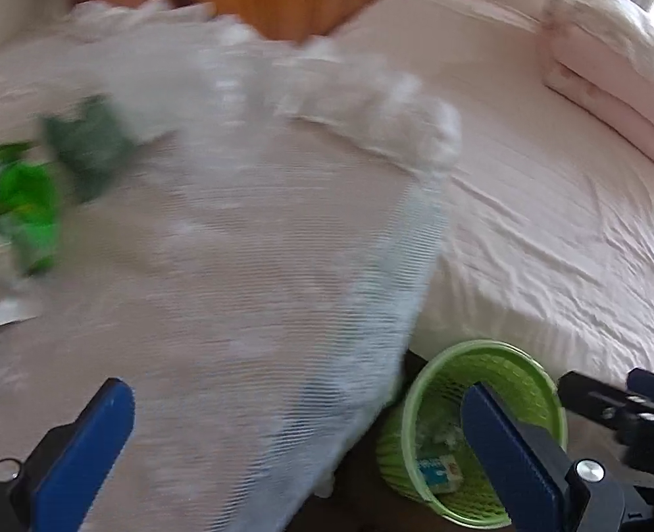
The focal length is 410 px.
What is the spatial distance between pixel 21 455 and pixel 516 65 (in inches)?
54.41

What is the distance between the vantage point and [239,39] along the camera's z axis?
1.158 feet

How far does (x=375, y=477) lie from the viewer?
0.69 m

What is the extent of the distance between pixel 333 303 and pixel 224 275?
0.221ft

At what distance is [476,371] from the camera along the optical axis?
2.049 feet

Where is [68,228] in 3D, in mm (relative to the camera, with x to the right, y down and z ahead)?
(-177, -27, 238)

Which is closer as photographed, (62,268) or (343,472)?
(62,268)

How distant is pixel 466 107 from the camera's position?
87.6 centimetres

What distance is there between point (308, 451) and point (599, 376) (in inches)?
23.78

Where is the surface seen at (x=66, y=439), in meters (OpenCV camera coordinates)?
(-0.059, 0.039, 0.072)

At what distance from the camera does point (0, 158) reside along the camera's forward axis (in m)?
0.19

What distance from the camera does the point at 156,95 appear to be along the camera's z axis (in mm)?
234

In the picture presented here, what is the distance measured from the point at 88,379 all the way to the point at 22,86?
0.34 metres

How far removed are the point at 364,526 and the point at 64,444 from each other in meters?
1.01

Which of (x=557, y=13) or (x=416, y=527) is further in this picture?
(x=557, y=13)

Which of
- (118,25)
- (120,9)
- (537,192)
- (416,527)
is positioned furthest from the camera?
(537,192)

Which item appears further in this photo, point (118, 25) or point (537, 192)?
point (537, 192)

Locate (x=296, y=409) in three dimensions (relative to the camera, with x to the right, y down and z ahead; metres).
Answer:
(-0.016, 0.077, 0.207)

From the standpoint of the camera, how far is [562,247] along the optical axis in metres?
0.71

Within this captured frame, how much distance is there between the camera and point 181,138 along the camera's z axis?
0.29m

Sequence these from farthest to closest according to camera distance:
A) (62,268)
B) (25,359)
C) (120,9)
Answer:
(120,9) → (62,268) → (25,359)

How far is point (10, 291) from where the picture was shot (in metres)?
0.20

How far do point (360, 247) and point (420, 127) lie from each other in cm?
12.4
